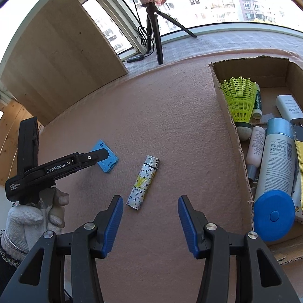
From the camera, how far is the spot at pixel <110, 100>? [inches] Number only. 14.4
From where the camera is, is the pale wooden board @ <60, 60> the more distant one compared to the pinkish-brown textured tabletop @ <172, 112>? Yes
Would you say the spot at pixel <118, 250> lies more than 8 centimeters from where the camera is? Yes
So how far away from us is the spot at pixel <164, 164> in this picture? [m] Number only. 0.214
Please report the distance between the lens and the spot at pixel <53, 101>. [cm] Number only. 48.6
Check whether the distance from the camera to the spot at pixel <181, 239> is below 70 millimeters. No
